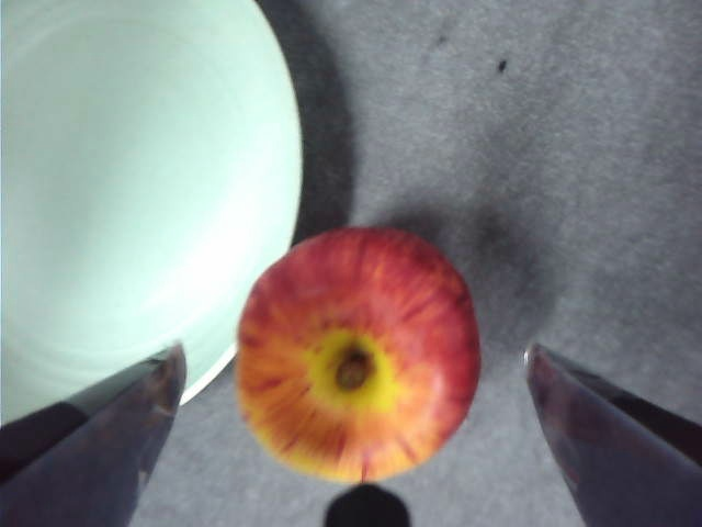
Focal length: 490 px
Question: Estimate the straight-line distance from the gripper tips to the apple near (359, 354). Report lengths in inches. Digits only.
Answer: 0.5

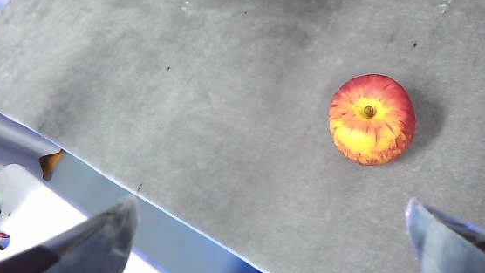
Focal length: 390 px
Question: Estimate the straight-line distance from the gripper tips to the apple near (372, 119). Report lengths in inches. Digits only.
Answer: 7.3

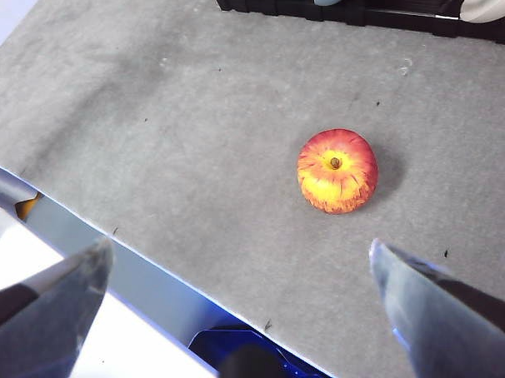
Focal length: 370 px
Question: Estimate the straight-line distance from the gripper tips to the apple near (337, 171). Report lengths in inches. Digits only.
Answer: 7.6

